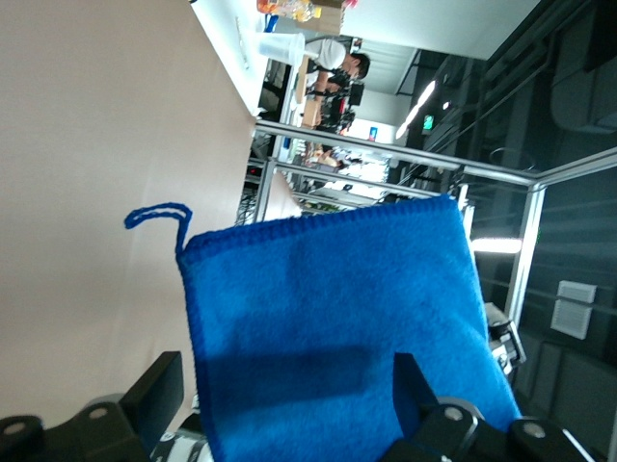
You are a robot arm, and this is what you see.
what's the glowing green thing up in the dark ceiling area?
it looks like a lit exit sign.

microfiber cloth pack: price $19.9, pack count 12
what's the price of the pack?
$19.9

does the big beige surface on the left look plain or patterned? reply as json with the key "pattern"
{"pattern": "plain"}

Point (37,380) is how far from the camera, in centimetres? Roughly is fine. Reply in plain English.
Seen from the camera, point (37,380) lies at a depth of 55 cm.

What's the depth to the towel at (328,308), in centimetres? Roughly is fine. Reply in plain English.
The distance between the lens and the towel at (328,308) is 17 cm.

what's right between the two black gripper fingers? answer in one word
cloth

